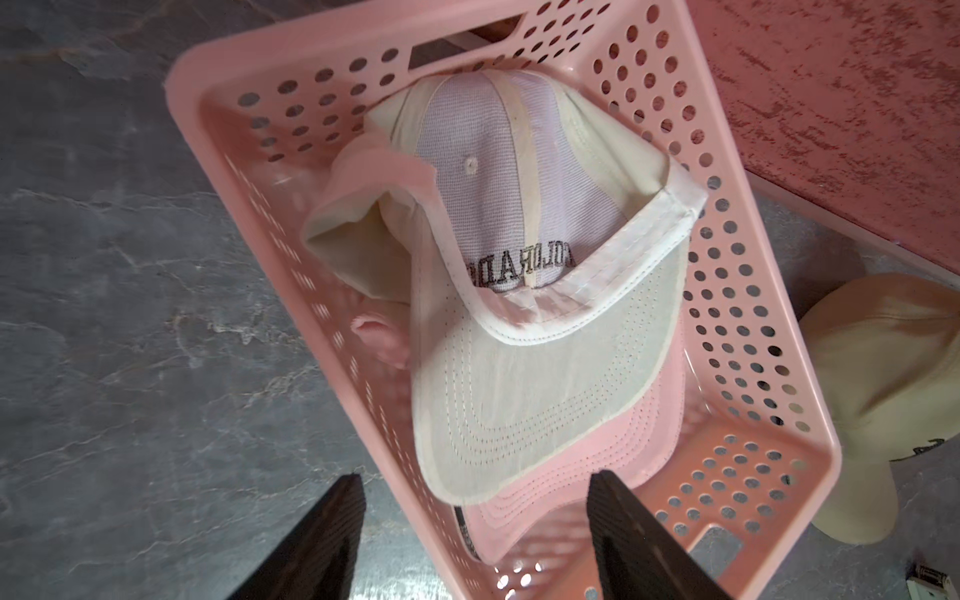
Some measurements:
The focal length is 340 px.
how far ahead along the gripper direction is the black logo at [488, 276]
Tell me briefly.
9.7 cm more.
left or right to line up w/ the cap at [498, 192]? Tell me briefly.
Hmm, right.
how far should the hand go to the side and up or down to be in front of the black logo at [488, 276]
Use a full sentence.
Move 0.6 cm right and 1.9 cm up to align with the black logo at [488, 276].
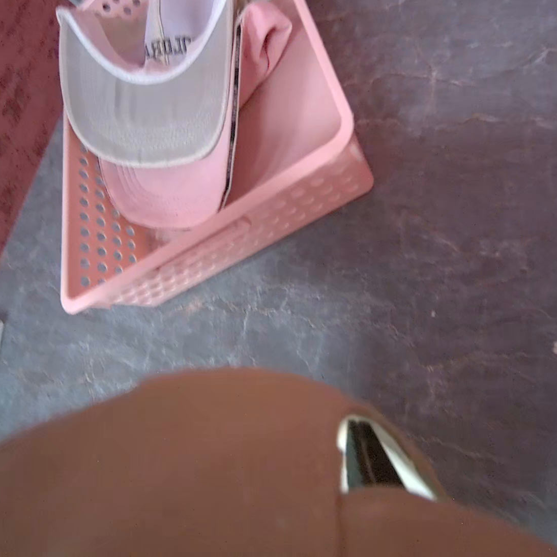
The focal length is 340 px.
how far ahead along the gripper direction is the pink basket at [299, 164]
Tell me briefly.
13.2 cm more.
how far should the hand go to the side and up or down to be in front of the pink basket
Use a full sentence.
Move 0.3 cm left and 4.1 cm up to align with the pink basket.
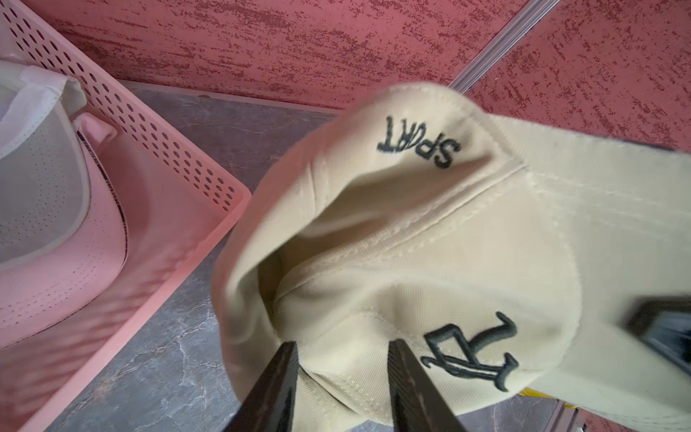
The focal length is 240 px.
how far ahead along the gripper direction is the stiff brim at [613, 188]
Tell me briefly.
2.0 cm more.
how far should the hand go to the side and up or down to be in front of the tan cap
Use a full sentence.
Move 4.1 cm right and 4.3 cm up to align with the tan cap.
